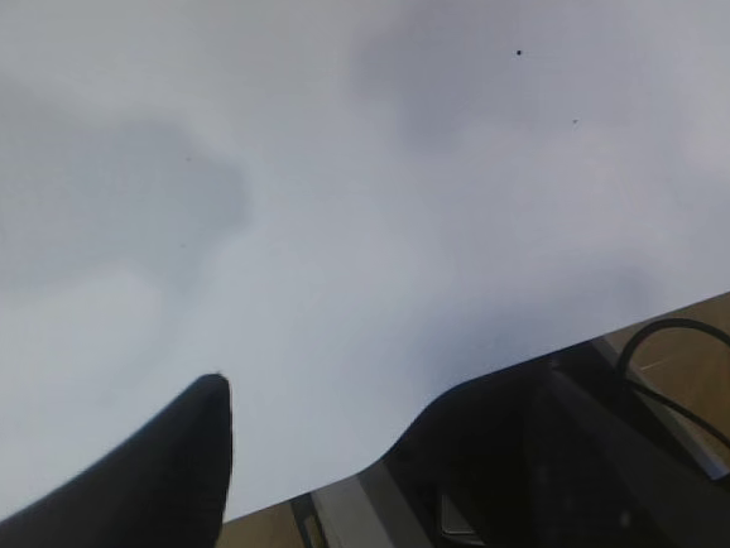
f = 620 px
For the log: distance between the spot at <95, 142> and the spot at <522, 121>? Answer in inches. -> 7.1 inches.
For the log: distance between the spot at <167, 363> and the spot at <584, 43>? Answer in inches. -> 9.0 inches.
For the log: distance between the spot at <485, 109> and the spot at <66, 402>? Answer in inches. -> 8.4 inches.
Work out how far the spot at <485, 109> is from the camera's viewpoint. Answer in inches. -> 10.7 inches.
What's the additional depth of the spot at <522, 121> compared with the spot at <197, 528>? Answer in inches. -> 6.9 inches.
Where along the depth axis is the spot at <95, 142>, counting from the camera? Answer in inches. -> 9.5 inches.
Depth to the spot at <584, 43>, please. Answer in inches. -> 10.9 inches.
